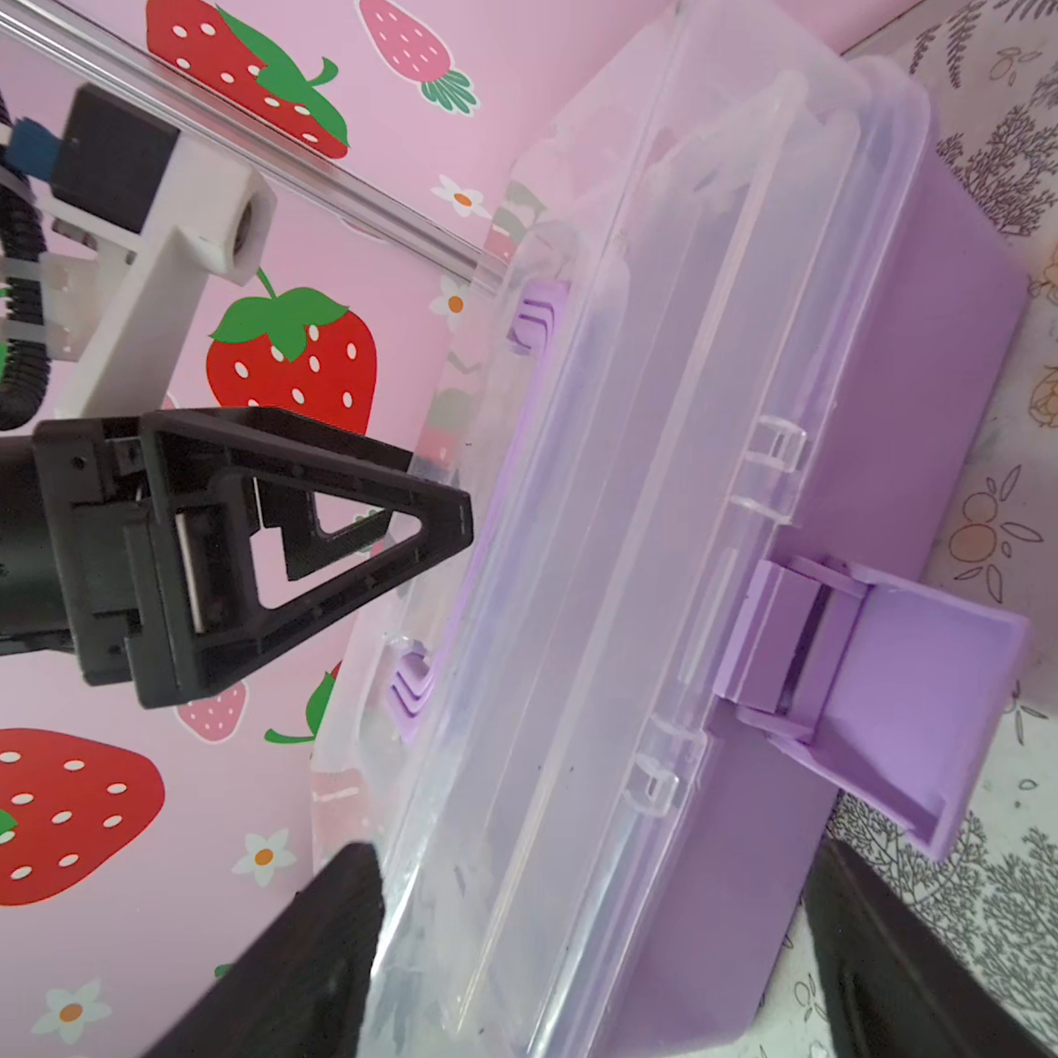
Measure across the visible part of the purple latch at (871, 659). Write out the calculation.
True span ≈ 4.6 cm
Edges: (828, 779), (900, 579)
Span in the image = √((900 - 828)² + (779 - 579)²) = 213 px
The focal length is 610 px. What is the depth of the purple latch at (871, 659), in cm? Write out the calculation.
Distance from the camera = focal length × true span / span in the image = 610 × 4.6 / 213 = 13.2 cm
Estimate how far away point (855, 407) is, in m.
0.16
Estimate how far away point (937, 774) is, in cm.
12.4
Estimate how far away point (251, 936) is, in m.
0.71
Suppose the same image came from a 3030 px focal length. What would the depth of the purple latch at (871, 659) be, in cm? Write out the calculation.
Distance from the camera = focal length × true span / span in the image = 3030 × 4.6 / 213 = 65.4 cm
